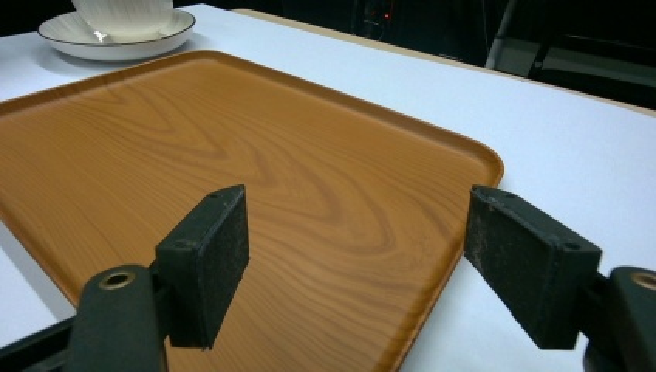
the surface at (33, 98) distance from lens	307 millimeters.
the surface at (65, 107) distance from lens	310 millimeters.
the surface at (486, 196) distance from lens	95 millimeters.
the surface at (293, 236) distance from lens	202 millimeters.
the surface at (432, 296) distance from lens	172 millimeters.
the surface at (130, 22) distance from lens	402 millimeters.
